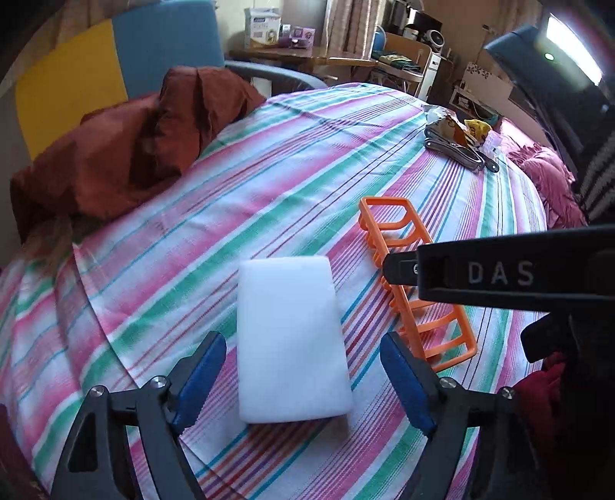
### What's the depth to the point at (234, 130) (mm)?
Approximately 270 millimeters

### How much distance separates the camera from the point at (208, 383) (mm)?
Approximately 86 millimeters

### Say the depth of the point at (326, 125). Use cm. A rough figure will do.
Approximately 30 centimeters

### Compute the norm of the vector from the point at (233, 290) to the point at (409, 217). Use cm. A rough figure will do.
Approximately 15 centimeters

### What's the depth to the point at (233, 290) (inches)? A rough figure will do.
Approximately 6 inches

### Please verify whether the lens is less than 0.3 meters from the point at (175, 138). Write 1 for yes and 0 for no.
1

